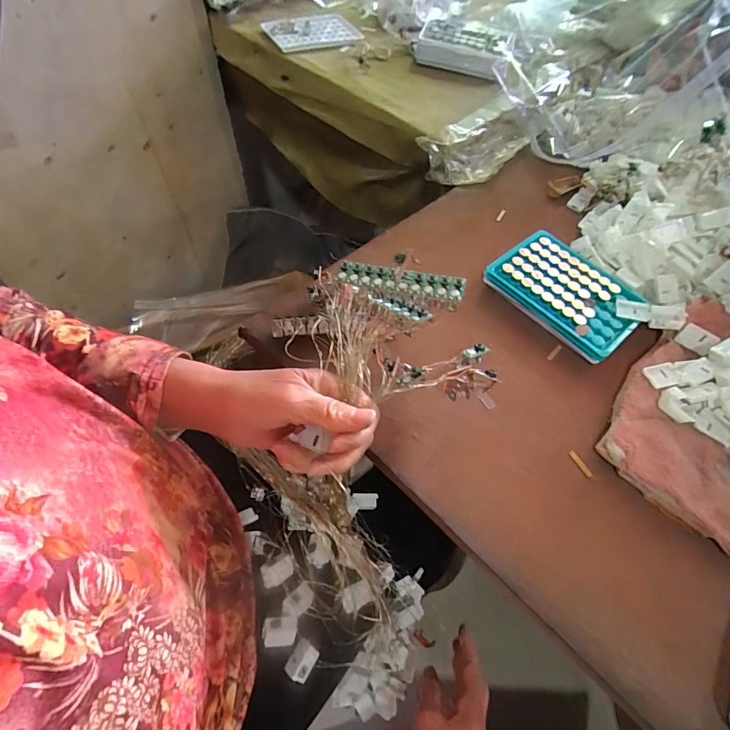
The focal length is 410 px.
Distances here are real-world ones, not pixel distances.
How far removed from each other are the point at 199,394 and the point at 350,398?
0.099m

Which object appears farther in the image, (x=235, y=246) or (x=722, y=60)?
(x=235, y=246)

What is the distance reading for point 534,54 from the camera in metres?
0.486

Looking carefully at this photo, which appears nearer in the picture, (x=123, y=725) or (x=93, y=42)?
(x=123, y=725)

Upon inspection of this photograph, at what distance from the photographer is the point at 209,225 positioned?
2.808ft

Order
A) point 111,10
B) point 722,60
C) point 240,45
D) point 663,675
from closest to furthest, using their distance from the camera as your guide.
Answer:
point 663,675 → point 722,60 → point 111,10 → point 240,45

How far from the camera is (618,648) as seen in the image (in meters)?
0.246

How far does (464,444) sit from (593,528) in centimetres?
10.3

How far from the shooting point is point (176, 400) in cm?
27.3

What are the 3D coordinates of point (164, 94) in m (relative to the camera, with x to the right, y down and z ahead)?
(-0.313, -0.423, 0.634)

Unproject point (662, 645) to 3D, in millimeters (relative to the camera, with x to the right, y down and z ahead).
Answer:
(182, 172, 248)

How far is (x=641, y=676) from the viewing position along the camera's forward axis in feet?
0.787

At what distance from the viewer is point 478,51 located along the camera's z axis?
1.842 feet

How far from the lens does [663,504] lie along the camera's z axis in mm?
292

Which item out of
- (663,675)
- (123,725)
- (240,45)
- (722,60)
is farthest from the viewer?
(240,45)

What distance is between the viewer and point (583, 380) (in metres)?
0.356

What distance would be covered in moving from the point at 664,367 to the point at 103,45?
0.792m

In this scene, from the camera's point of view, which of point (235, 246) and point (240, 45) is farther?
point (235, 246)

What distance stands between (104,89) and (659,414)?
31.32 inches

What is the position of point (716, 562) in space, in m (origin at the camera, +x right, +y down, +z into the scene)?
(0.238, 0.134, 0.276)

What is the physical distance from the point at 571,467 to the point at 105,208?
0.777 m

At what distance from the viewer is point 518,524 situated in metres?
0.286

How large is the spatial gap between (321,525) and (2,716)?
0.230 metres
